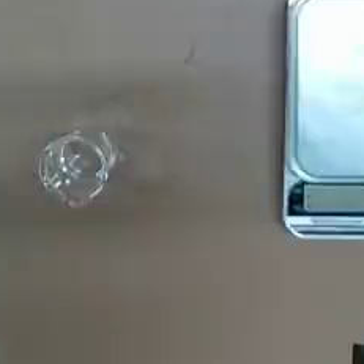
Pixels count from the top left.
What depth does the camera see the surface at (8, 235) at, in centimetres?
53.1 cm

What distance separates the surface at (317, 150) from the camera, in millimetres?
465 mm

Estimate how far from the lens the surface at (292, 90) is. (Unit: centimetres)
45.4 cm

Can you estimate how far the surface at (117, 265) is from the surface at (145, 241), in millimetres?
33 mm

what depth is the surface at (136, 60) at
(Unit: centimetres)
48.5 cm

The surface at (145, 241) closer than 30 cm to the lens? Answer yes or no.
No

